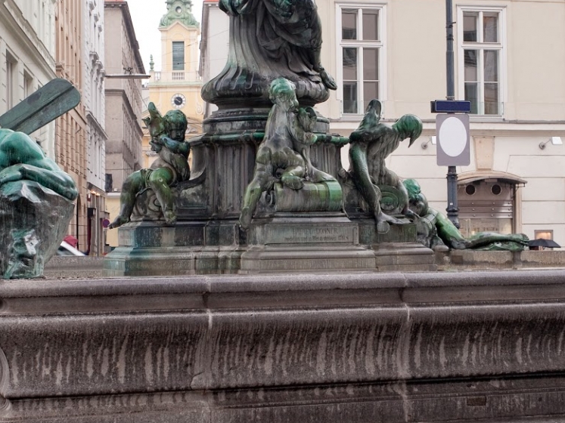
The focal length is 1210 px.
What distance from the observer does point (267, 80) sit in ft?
31.4

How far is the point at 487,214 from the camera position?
102 ft

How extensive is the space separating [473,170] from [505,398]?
24453 mm

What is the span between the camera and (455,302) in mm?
6489

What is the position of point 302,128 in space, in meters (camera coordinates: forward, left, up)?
(9.14, -0.15, 0.63)

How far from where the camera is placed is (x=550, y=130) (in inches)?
1226

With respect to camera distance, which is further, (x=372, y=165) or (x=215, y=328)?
(x=372, y=165)

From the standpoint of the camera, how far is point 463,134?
1767cm

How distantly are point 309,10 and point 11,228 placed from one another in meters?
3.90

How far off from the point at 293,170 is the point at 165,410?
3.31 m

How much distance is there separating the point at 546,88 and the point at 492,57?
161 cm

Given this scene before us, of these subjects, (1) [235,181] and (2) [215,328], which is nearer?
(2) [215,328]

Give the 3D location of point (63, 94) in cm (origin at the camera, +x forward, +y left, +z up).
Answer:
(745, 135, 73)

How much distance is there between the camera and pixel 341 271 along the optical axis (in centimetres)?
893

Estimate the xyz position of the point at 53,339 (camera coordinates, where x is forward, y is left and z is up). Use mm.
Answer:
(5765, 1092, -611)

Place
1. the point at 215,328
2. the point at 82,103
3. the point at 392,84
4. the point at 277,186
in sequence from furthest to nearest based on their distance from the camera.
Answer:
1. the point at 82,103
2. the point at 392,84
3. the point at 277,186
4. the point at 215,328

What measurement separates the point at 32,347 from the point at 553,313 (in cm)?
279

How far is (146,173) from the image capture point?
9342mm

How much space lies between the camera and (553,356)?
671cm

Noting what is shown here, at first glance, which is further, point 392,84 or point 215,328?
point 392,84

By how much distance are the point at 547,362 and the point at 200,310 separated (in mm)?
2013

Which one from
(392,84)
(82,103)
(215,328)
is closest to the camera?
(215,328)

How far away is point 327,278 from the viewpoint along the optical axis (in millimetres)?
6235
